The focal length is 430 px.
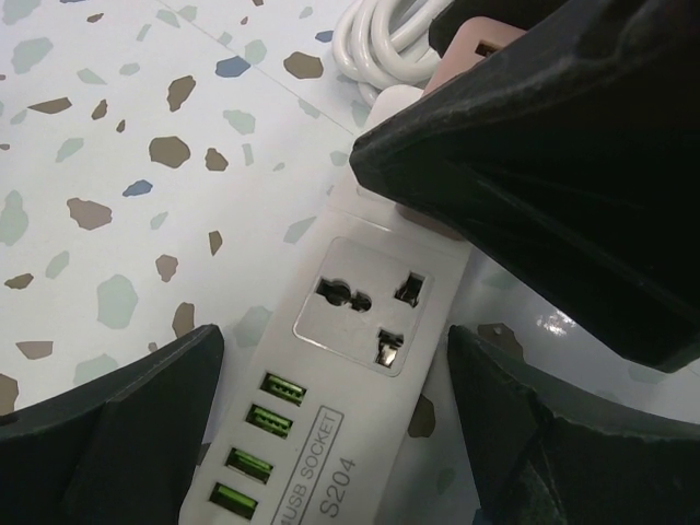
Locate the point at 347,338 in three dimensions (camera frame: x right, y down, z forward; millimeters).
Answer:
(-3, 21, 124)

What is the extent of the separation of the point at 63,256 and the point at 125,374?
3.75 inches

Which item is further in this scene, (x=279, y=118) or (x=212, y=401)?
(x=279, y=118)

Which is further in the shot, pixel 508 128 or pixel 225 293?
pixel 225 293

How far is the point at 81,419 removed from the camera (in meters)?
0.073

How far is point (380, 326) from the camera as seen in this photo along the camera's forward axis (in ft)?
0.410

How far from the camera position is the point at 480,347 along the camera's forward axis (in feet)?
0.389

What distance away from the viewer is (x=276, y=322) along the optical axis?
0.416ft

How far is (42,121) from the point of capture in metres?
0.185

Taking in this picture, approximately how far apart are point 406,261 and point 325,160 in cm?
7.0

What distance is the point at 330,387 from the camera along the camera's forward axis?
0.121 m

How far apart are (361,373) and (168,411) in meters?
0.051

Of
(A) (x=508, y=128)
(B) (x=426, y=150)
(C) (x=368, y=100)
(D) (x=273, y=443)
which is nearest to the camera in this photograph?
(A) (x=508, y=128)

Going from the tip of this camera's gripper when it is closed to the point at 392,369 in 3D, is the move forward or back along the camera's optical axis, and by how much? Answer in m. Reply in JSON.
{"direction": "back", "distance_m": 0.026}

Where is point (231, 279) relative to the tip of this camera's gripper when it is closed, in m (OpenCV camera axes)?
(-0.040, -0.019, 0.014)

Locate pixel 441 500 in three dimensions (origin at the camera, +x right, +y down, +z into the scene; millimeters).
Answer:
(28, 77, 138)

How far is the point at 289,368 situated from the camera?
12.3cm

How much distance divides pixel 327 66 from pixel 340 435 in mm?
158

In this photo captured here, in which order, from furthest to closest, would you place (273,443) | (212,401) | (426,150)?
(212,401), (273,443), (426,150)

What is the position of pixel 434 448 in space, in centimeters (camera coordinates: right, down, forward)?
(2.6, 6.2, 14.3)

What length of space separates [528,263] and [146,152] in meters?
0.162

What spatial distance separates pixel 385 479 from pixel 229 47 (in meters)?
0.192

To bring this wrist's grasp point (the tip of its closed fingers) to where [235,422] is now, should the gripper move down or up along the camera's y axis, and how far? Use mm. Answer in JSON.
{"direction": "down", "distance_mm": 19}

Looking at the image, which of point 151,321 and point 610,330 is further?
point 151,321

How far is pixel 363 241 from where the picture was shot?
0.133 m

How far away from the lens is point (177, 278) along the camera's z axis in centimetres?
16.2

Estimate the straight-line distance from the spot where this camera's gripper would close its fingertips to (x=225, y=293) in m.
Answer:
0.045
